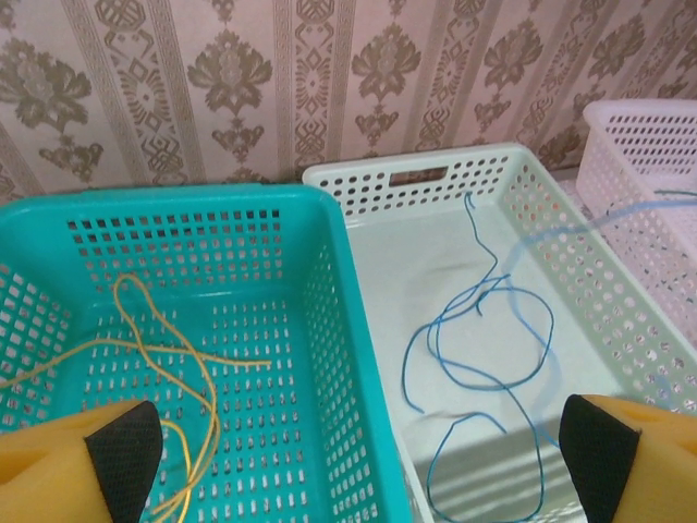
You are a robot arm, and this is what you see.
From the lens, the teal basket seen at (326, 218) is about 14 inches away.
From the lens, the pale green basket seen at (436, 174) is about 18 inches away.
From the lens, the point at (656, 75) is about 21 inches away.
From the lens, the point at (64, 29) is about 11 inches away.
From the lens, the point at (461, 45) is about 16 inches away.
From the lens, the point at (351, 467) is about 11 inches away.
